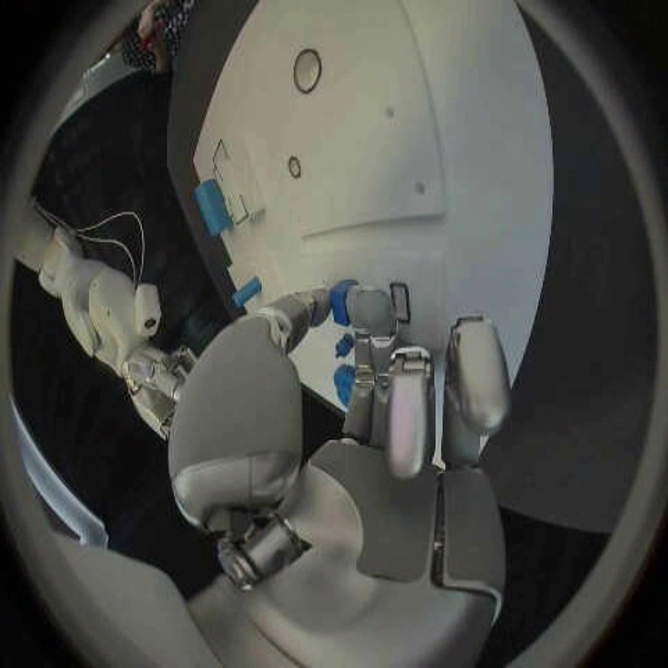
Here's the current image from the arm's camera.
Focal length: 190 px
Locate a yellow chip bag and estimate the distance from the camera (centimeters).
not found
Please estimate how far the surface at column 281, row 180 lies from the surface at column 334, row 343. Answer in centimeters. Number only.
14.1
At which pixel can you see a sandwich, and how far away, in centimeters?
sandwich not found
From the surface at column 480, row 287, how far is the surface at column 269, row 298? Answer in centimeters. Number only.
23.8
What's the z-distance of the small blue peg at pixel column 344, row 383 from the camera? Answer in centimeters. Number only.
21.3
